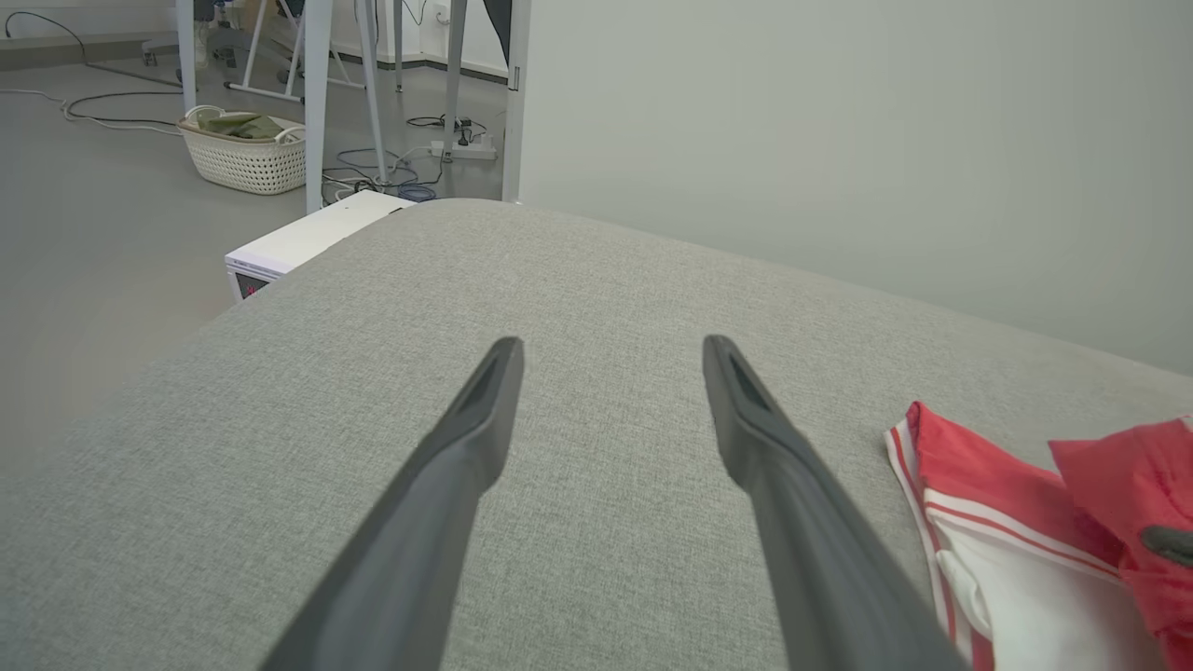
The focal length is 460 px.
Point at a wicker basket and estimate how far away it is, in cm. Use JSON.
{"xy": [245, 154], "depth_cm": 110.8}
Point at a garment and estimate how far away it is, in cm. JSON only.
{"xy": [988, 521], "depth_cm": 22.6}
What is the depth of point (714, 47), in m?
0.596
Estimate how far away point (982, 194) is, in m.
0.588
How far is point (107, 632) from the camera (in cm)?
15.6
